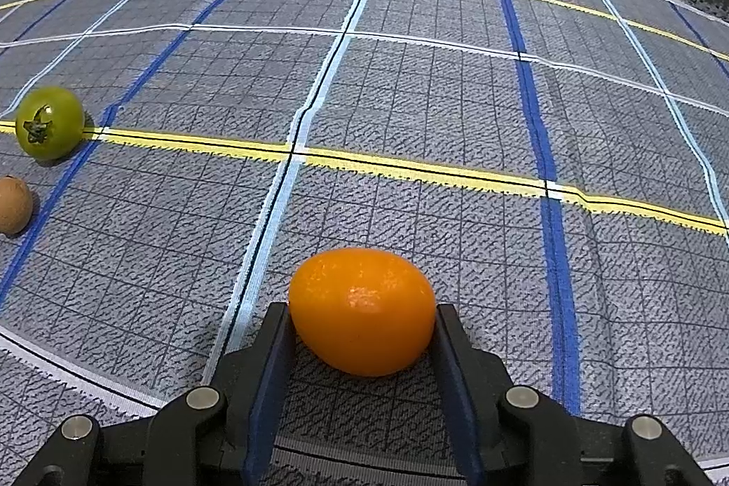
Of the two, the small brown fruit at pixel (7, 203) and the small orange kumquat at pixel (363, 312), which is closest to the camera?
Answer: Of the small brown fruit at pixel (7, 203) and the small orange kumquat at pixel (363, 312), the one in front from the camera's view is the small orange kumquat.
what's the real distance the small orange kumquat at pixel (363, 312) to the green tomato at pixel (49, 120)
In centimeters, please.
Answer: The real-world distance between the small orange kumquat at pixel (363, 312) and the green tomato at pixel (49, 120) is approximately 16.5 centimeters.
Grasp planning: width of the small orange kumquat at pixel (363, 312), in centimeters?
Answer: The small orange kumquat at pixel (363, 312) measures 3.7 centimeters across.
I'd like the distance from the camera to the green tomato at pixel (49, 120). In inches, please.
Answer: Relative to the camera, the green tomato at pixel (49, 120) sits at a depth of 6.1 inches.
